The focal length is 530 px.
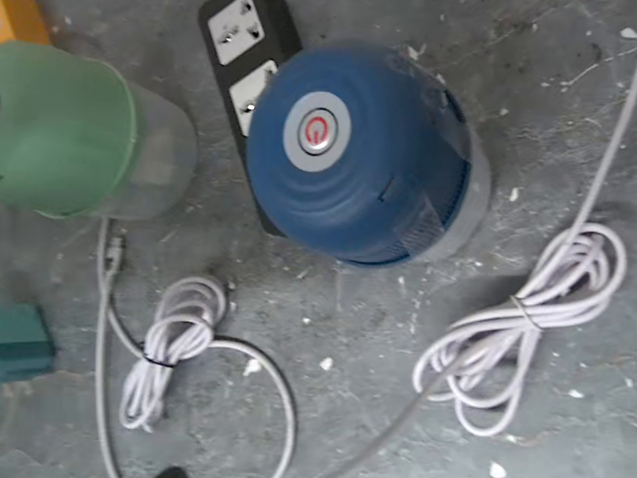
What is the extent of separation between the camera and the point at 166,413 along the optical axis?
0.393 metres

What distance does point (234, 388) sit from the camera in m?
0.366

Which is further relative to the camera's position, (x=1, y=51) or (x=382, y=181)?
(x=1, y=51)

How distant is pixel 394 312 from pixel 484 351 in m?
0.058

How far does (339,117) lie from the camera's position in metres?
0.205

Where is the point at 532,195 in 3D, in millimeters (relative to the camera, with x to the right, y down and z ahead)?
(115, -22, 270)

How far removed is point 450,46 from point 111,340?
0.973 ft

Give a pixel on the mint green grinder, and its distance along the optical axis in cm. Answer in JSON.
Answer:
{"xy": [39, 124], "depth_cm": 30.8}

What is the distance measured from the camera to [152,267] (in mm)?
412

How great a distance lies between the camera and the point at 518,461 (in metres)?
0.265

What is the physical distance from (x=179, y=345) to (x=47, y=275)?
15.4 cm

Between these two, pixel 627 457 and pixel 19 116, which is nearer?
pixel 627 457

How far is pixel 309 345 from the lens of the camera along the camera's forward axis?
33.9cm

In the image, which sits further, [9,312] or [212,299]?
[9,312]

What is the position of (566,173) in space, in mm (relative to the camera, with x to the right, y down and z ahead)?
(131, -32, 259)

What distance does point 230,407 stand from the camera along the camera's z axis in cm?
36.6

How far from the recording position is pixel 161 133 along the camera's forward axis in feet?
1.185

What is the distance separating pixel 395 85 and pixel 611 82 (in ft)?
0.446
